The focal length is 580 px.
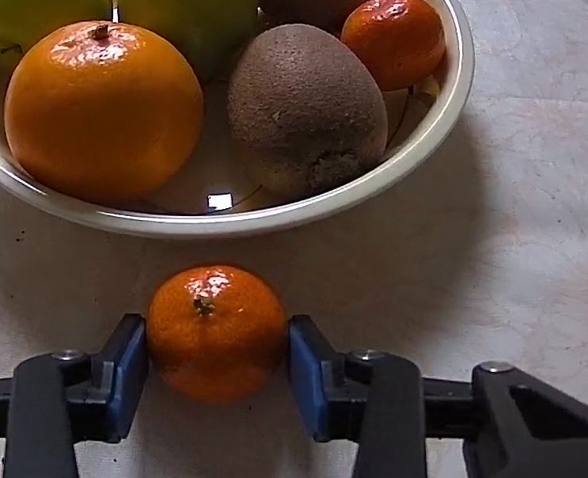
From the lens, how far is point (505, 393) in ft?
0.29

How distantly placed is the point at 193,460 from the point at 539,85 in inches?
8.31

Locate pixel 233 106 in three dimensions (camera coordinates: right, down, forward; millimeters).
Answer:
(-19, -42, 182)

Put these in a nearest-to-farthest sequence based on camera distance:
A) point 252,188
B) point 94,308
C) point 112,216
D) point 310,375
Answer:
point 310,375
point 112,216
point 94,308
point 252,188

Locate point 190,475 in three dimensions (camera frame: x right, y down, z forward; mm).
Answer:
(-27, 66, 152)

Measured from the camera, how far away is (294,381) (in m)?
0.13

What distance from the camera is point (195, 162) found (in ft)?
0.67

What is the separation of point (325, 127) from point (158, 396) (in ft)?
0.30

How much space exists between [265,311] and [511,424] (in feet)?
0.22

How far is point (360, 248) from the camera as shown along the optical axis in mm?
195

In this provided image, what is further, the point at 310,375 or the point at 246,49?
the point at 246,49

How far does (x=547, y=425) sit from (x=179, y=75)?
135 mm

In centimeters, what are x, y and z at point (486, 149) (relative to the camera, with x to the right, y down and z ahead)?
(7.6, -3.4, 22.2)

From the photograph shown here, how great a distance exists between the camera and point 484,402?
87 mm

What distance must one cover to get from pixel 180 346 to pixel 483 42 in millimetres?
210

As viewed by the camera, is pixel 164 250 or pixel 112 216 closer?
pixel 112 216

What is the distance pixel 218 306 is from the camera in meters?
0.13

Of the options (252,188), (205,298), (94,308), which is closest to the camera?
(205,298)

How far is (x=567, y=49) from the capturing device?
0.26 metres

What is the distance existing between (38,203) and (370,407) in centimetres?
11.4

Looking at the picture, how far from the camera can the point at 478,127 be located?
229mm

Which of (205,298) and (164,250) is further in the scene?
(164,250)

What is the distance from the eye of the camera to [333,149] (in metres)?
0.17
